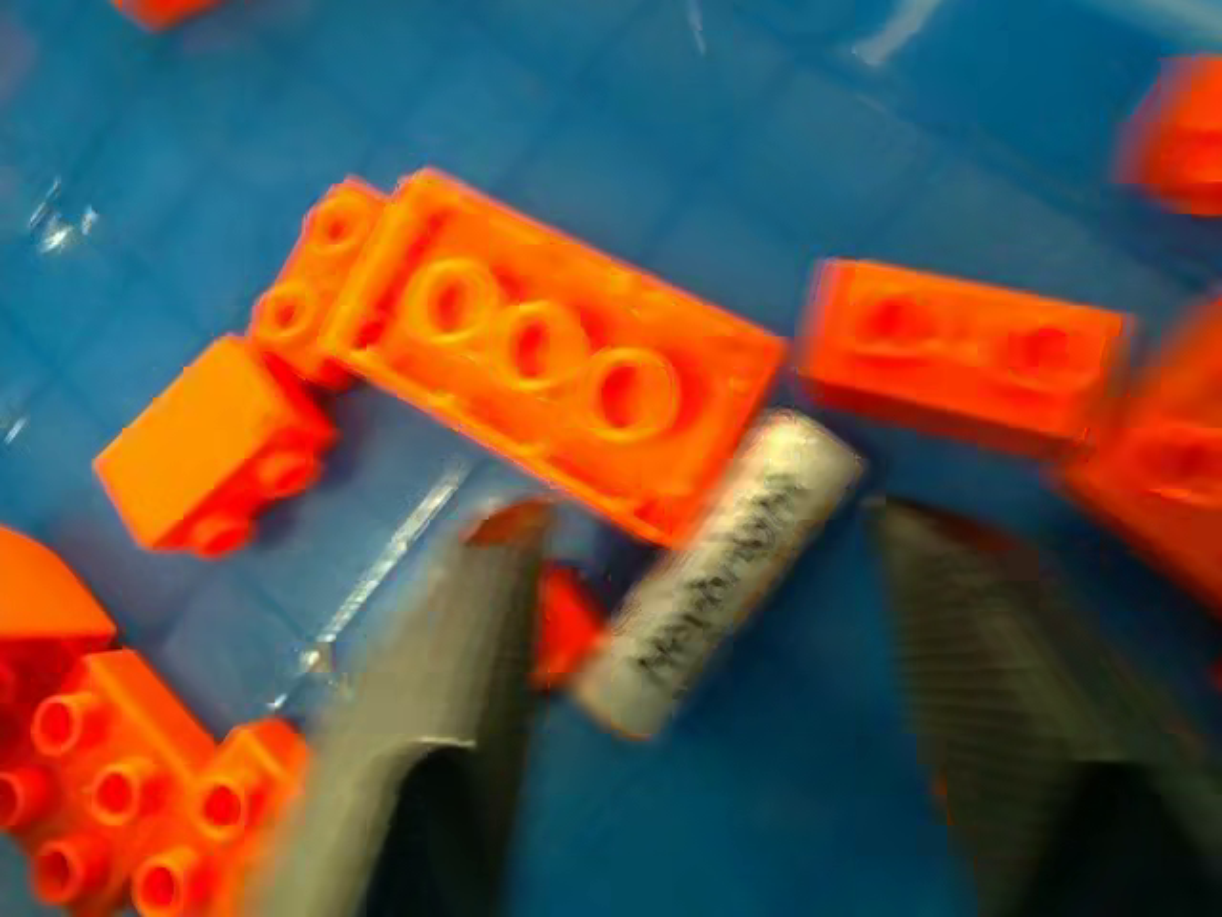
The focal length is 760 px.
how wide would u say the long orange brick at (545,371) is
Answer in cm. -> I'd say 3.3 cm.
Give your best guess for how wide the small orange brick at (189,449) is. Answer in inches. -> About 1.0 in across.
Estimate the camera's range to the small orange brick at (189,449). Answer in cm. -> Approximately 12.6 cm.
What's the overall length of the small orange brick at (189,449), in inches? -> It's 1.5 in long.
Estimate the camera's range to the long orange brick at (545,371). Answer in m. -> The depth is 0.113 m.
